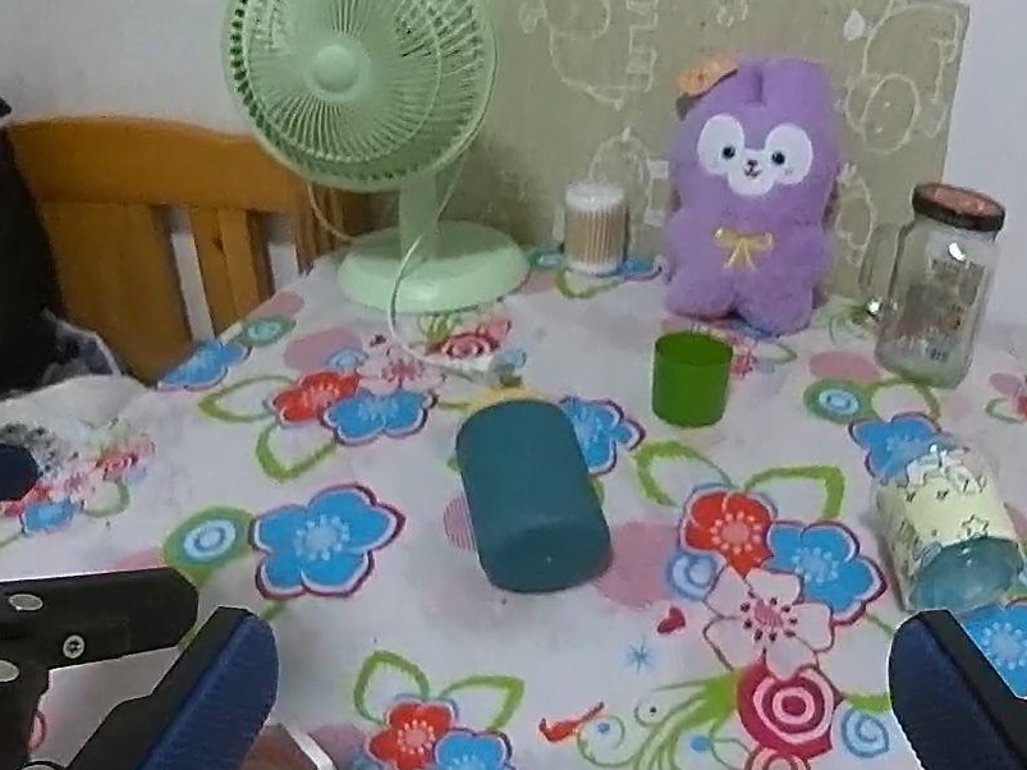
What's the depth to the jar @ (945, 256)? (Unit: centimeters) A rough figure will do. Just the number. 51
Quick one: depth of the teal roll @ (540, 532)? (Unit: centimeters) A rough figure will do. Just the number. 36
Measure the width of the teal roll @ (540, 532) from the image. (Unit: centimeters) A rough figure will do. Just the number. 6
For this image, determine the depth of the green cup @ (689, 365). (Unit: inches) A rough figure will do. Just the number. 21
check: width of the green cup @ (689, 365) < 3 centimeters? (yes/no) No
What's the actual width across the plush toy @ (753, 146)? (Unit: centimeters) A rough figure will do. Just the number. 13
